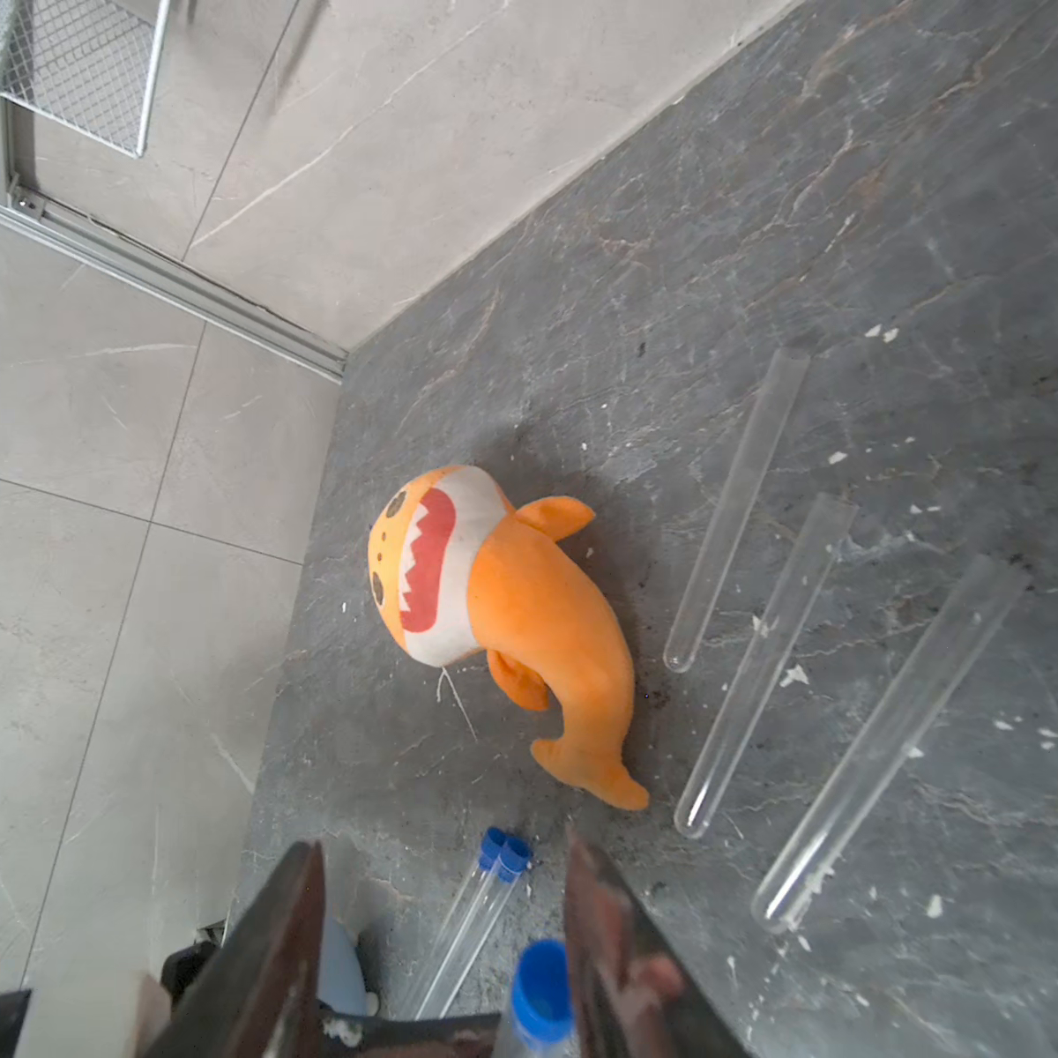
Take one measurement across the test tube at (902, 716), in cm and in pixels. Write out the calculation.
Actual size: about 15.4 cm
Opposite edges: (762, 924), (1006, 564)
Apparent size = sqrt((1006 - 762)^2 + (924 - 564)^2) = 435 px
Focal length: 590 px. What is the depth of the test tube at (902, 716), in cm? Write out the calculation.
Depth = focal length * actual size / apparent size = 590 * 15.4 / 435 = 20.9 cm
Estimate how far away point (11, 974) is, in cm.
60.5
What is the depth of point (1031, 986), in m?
0.17
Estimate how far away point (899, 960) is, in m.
0.20
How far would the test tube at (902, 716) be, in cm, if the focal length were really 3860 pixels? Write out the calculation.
Depth = focal length * actual size / apparent size = 3860 * 15.4 / 435 = 136.7 cm
